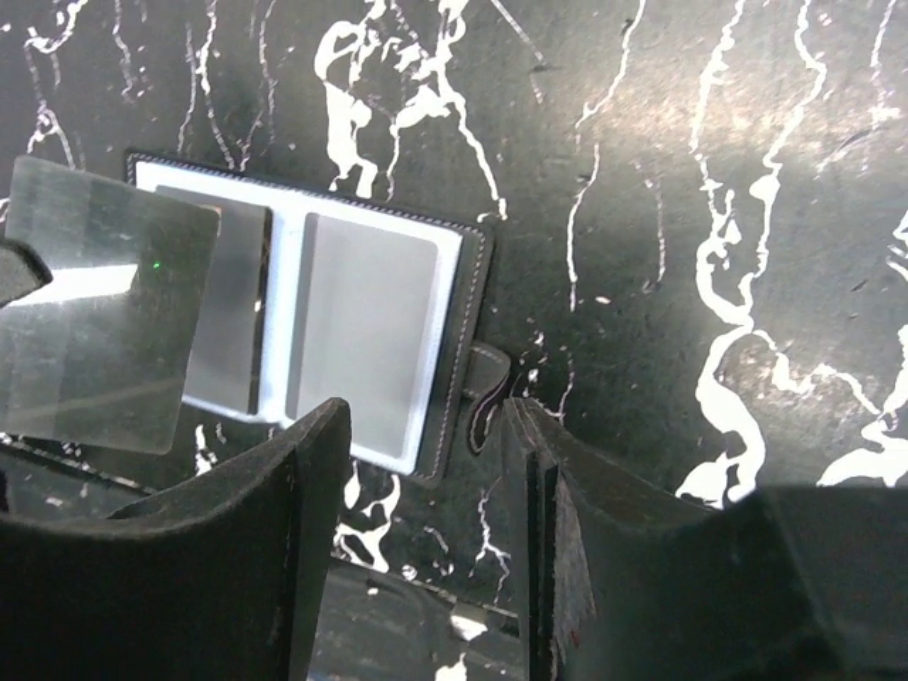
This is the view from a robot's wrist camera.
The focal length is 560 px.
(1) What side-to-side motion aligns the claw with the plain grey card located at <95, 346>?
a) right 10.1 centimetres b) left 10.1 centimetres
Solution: b) left 10.1 centimetres
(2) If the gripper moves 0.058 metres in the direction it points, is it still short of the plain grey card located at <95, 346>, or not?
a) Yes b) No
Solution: b) No
